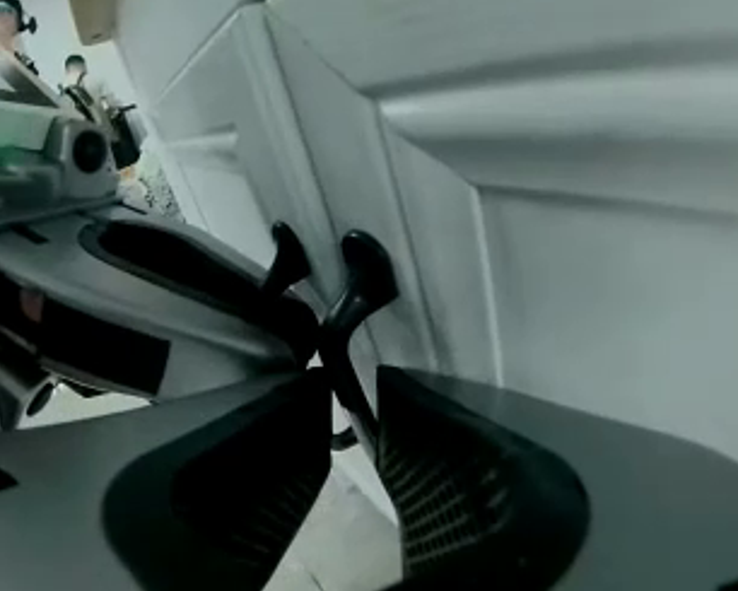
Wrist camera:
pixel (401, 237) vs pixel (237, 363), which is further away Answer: Pixel (237, 363)
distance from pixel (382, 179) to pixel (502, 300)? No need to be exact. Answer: 37 mm
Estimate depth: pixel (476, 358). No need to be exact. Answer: 93 mm
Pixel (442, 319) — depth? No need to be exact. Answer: 93 mm
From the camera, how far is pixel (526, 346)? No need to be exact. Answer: 78 mm
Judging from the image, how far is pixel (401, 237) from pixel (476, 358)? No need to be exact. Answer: 36 mm
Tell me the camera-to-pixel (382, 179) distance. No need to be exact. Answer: 79 mm
